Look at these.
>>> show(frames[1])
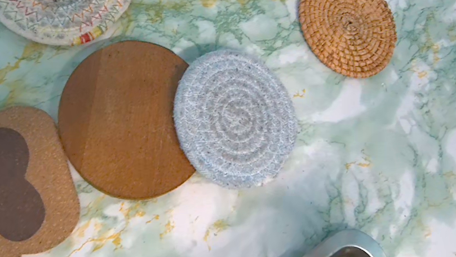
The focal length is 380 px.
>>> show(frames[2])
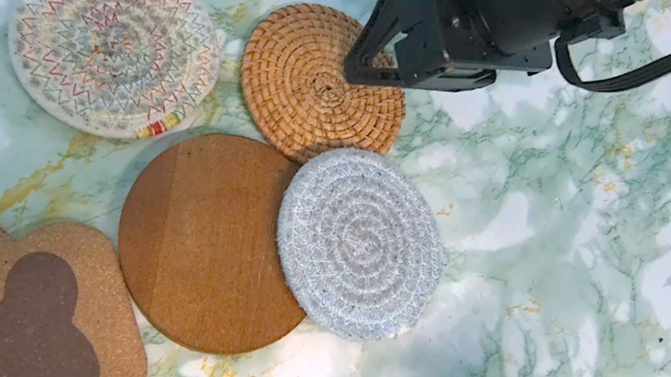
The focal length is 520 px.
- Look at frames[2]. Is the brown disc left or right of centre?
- left
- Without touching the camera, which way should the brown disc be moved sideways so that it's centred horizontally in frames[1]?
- right
